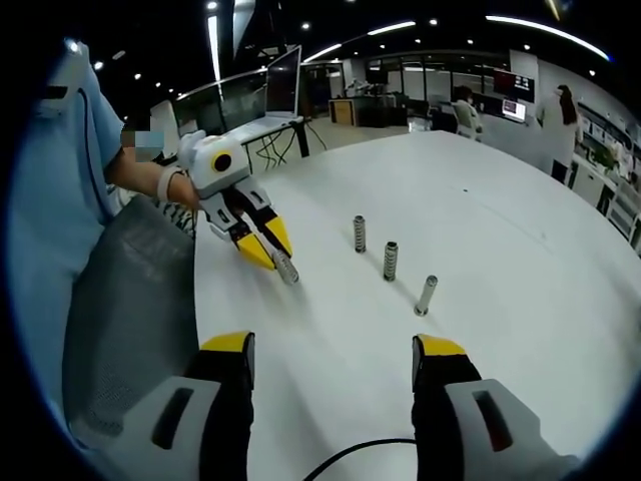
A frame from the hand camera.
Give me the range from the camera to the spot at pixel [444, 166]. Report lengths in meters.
0.522 meters
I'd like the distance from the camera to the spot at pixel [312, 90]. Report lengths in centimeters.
453.9 centimeters
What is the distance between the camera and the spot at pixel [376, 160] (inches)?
23.3 inches
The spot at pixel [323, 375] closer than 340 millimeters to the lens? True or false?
True
